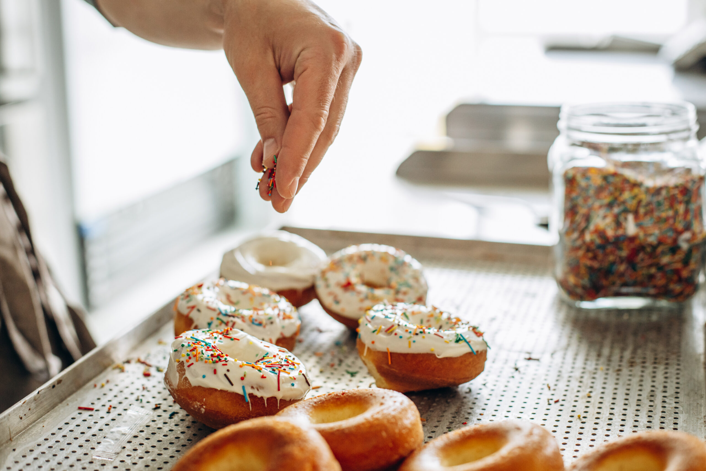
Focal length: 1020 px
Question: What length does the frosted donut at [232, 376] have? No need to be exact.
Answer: Looks like 9 centimetres.

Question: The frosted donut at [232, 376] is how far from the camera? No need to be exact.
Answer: Estimated at 61 centimetres.

